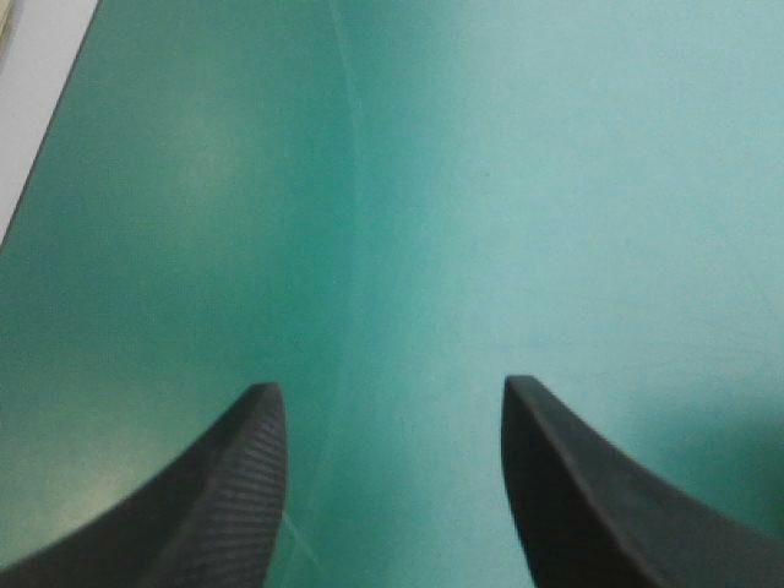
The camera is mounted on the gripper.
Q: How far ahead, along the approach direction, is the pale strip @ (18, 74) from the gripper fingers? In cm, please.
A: 30
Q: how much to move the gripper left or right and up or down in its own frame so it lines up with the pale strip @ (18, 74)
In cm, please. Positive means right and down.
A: -23, -5
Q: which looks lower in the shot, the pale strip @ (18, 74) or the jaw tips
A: the jaw tips
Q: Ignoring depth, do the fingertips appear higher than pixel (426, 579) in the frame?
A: yes
